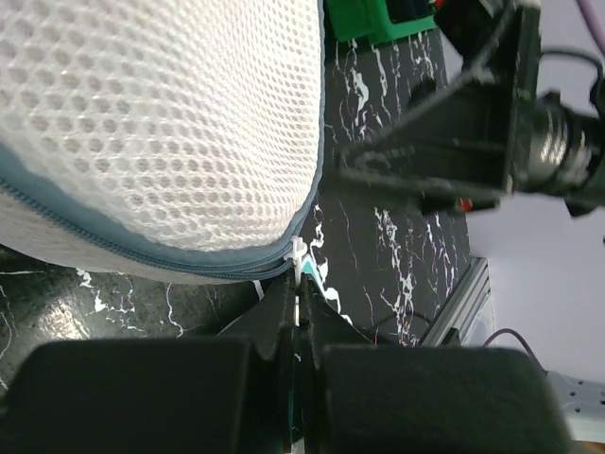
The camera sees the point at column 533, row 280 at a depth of 71.6 cm.
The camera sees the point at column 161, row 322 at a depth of 23.2 cm.
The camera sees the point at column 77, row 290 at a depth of 19.6 cm.
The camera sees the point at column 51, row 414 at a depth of 3.0 cm.
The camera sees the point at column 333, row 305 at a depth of 36.6 cm.
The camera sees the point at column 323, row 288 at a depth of 35.5 cm.
